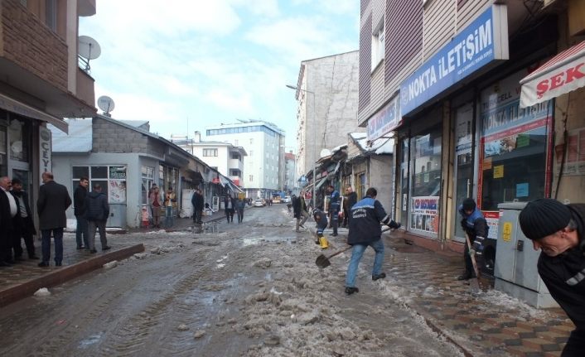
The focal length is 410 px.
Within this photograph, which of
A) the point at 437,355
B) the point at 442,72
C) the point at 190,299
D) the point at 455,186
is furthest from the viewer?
the point at 455,186

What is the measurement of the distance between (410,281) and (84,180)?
7.72m

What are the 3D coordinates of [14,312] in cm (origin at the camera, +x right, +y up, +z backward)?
(-354, -171, -523)

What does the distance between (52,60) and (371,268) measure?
344 inches

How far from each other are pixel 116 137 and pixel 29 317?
48.9 ft

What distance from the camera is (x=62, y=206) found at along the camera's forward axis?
7730 mm

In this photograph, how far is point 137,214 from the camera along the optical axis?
18656 mm

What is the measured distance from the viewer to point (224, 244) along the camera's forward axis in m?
12.5

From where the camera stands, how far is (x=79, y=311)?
527 cm

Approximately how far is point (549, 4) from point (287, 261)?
6.39 metres

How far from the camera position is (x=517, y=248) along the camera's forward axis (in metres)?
5.26

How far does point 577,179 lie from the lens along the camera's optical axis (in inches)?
217

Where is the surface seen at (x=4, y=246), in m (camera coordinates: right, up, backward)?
(-5.33, -1.26, -7.59)

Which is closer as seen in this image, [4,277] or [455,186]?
[4,277]

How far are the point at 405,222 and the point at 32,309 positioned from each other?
10.5 metres

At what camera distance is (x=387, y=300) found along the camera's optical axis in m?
5.84

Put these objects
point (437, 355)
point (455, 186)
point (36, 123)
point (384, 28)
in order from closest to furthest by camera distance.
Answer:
1. point (437, 355)
2. point (455, 186)
3. point (36, 123)
4. point (384, 28)

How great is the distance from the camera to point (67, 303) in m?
5.65

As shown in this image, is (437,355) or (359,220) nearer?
(437,355)

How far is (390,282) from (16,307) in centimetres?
546

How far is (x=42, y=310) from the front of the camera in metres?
5.34

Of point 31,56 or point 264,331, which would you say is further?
point 31,56

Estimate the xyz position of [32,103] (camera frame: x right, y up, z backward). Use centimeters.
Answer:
(-679, 195, -1073)
